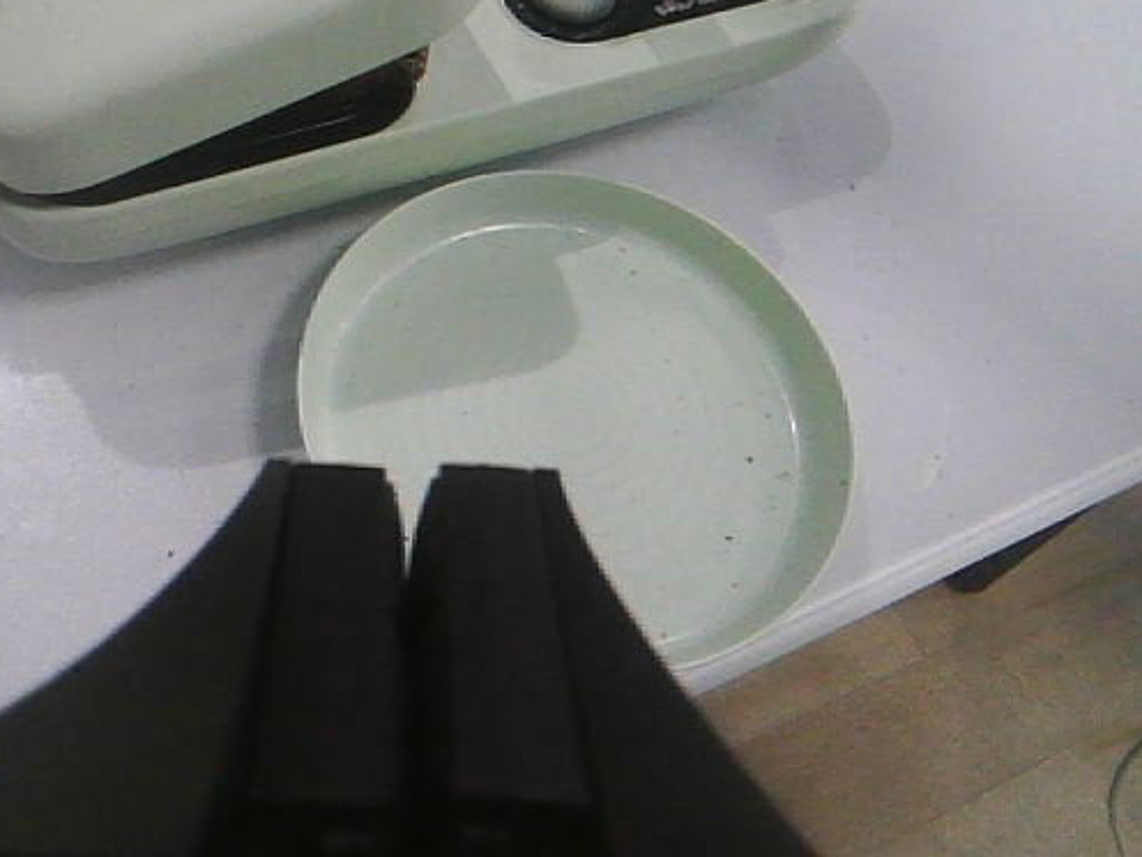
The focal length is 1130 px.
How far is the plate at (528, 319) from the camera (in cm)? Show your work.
Actual span: about 18.5 cm
Opposite edges: (344, 256), (839, 525)
Span in the image = sqrt((839 - 344)^2 + (525 - 256)^2) = 563 px
Distance = focal length * actual span / span in the image = 1130 * 18.5 / 563 = 37.1 cm
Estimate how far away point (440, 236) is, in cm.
41.5
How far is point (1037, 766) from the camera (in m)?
1.098
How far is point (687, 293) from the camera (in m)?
0.420
